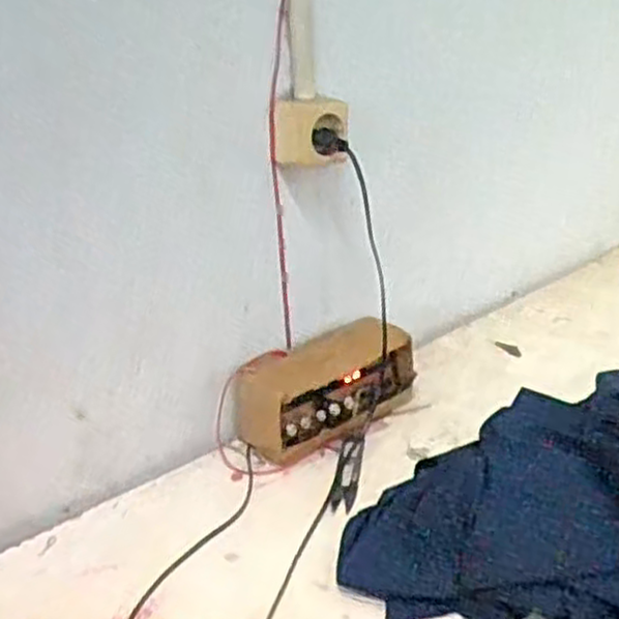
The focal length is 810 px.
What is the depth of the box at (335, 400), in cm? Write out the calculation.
Endpoints: (236, 431), (411, 340)
Actual size ≈ 20.1 cm
Apparent size = √((411 − 236)² + (431 − 340)²) = 197 px
Depth = focal length × actual size ÷ apparent size = 810 × 20.1 ÷ 197 = 82.6 cm
